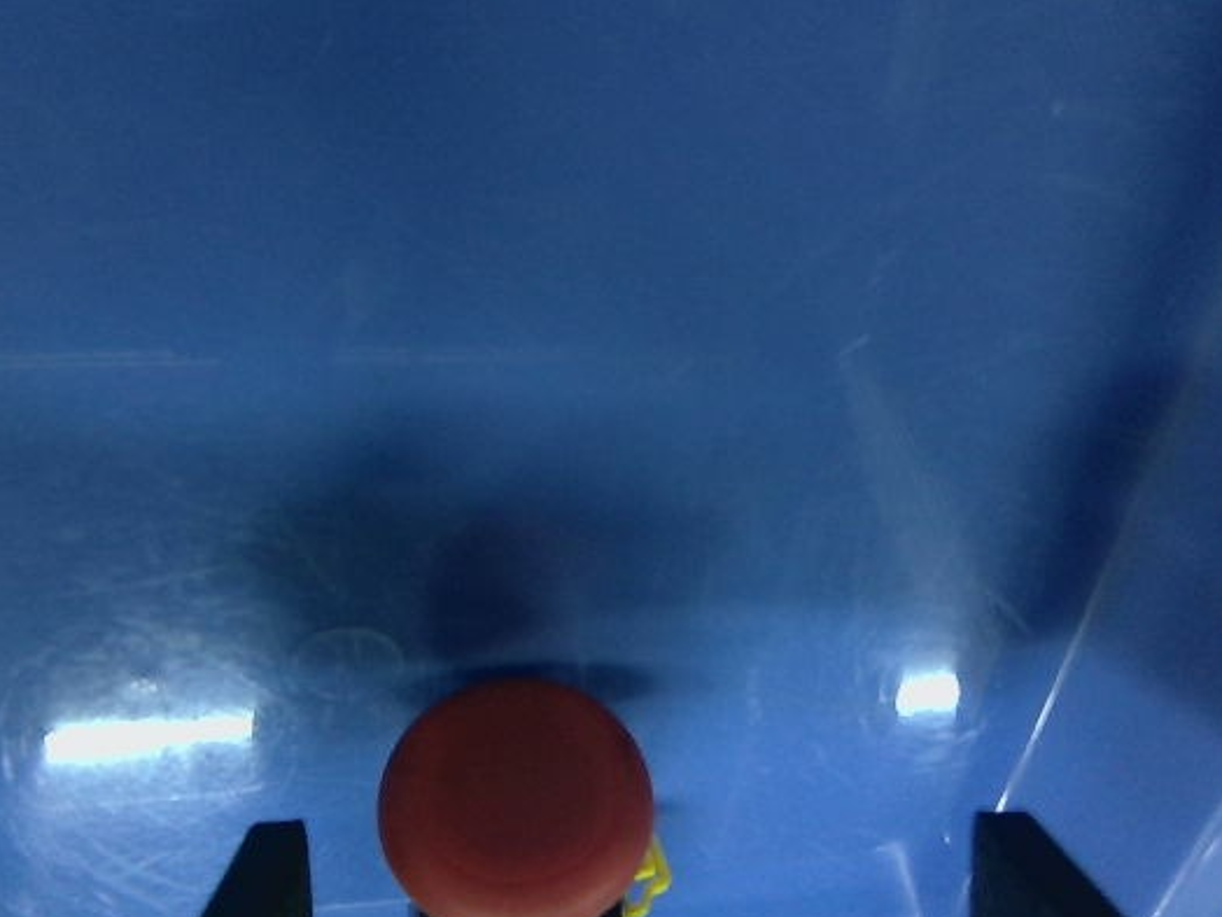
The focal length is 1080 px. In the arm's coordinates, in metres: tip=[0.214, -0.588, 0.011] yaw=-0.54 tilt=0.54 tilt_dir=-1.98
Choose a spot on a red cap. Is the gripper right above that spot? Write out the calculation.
Red cap: at (514, 801)
Where the gripper would land: (612, 722)
Error right in the picture ≈ -0.017 m
Error up in the picture ≈ 0.014 m (as if seen from straight overhead; perspective puts the point's pixel below the landing spot)
Picture right, in the arm's axes = (cos(yaw), sin(yaw)) = (cos(-0.54), sin(-0.54)) = (0.858, -0.514)
Picture up, in the arm's axes = (-sin(yaw), cos(yaw)) = (0.514, 0.858)
Move = error right × picture right + error up × picture up = -0.017 × (0.858, -0.514) + 0.014 × (0.514, 0.858) = (-0.007, 0.021) m
New position = tip + move = (0.214, -0.588) + (-0.007, 0.021) = (0.207, -0.567) m
Length of the move = √((-0.007)² + 0.021²) = 0.022 m
Lined up (within 0.02 m)? 0.022 ≥ 0.02, so no
